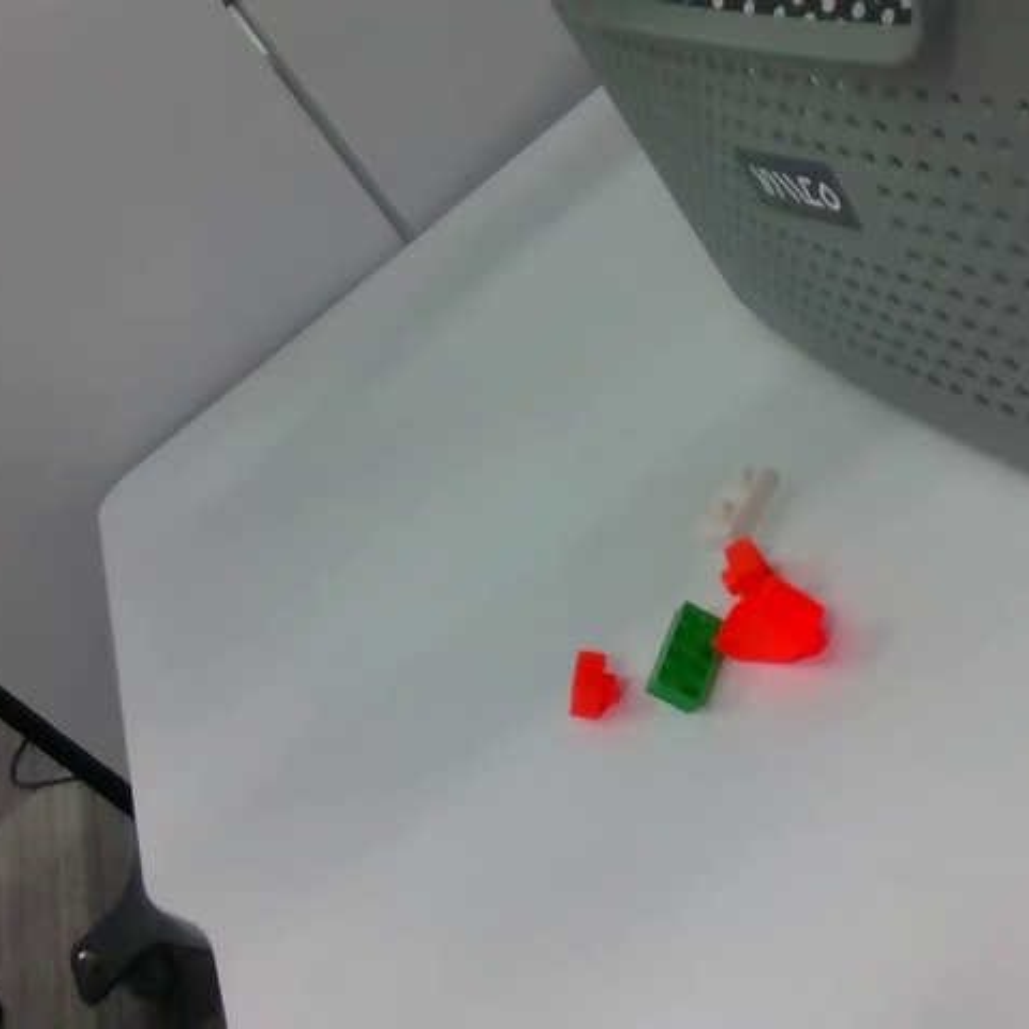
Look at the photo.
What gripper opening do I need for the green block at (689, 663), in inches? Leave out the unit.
0.7
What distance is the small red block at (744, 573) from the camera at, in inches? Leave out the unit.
16.1
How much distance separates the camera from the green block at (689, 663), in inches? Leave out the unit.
15.8
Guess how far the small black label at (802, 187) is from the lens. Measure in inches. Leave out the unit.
14.2
